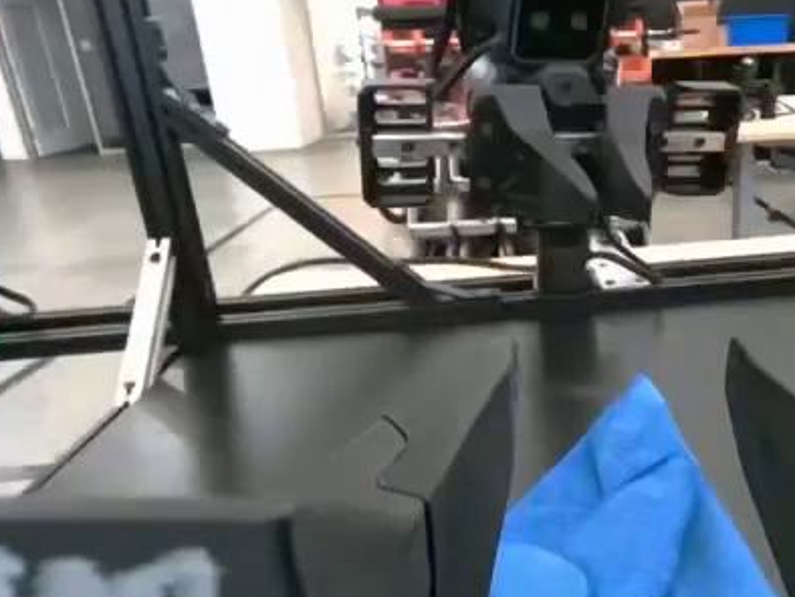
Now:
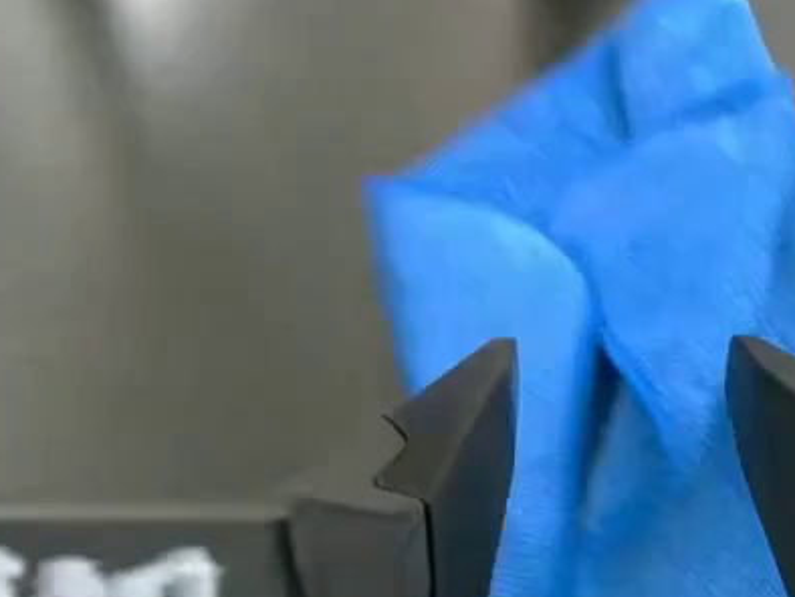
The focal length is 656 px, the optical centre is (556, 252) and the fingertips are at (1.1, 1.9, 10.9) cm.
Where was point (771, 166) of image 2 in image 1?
[679, 499]
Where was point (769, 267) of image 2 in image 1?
[677, 556]
